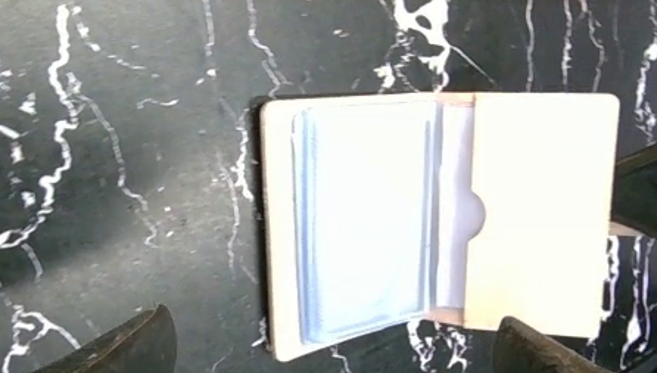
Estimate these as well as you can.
How much more distant than pixel column 395, row 24 is pixel column 628, row 302?
about 12.5 centimeters
Could you check if pixel column 236, row 173 is closer to the camera than 41 centimeters?
yes
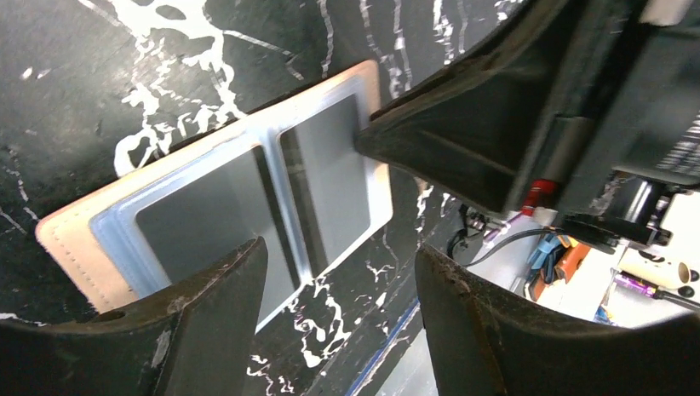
How much more distant than pixel column 18, row 180 is pixel column 383, row 318?
about 22.0 centimeters
Could you check if pixel column 175, row 21 is closer to the camera than 5 centimeters?
no
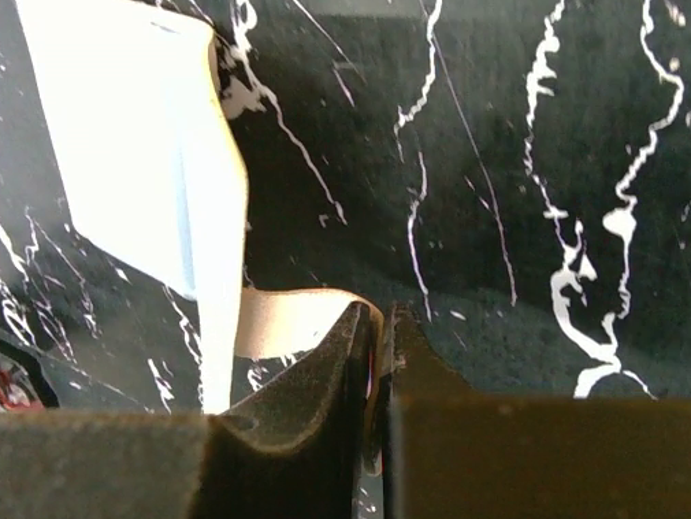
How much more distant than pixel column 411, row 386 is pixel column 211, row 228?
about 11.2 centimeters
Could you check if pixel column 274, row 133 is closer to the camera than 8 centimeters?
no
